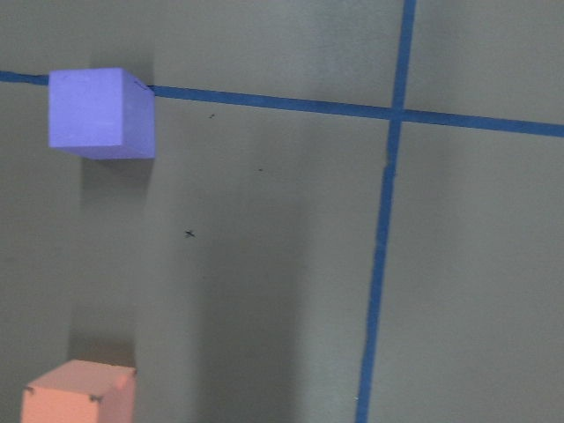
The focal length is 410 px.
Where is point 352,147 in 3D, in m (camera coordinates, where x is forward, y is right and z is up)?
(0.350, 0.059, 0.054)

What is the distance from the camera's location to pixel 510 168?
33.8cm

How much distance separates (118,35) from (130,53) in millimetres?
21

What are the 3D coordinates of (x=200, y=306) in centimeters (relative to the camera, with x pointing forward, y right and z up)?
(35.8, -7.3, -8.4)

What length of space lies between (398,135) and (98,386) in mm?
317

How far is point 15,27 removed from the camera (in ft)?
1.256

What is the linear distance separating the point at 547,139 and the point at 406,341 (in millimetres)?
205

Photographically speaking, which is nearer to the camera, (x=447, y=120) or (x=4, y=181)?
(x=447, y=120)

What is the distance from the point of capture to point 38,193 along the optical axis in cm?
37.5

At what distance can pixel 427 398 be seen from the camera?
1.111 feet

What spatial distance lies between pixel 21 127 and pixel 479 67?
1.357 feet

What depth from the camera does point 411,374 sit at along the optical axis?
340mm

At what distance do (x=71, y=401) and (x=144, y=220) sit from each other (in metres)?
0.150

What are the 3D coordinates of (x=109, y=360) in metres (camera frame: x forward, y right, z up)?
(0.364, -0.155, -0.135)

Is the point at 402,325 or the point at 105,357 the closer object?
the point at 402,325

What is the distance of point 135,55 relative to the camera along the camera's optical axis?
14.60 inches

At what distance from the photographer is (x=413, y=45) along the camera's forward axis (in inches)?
13.73

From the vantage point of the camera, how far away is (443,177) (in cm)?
34.3

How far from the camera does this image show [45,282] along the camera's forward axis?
372mm

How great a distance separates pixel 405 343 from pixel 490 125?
19.6 cm
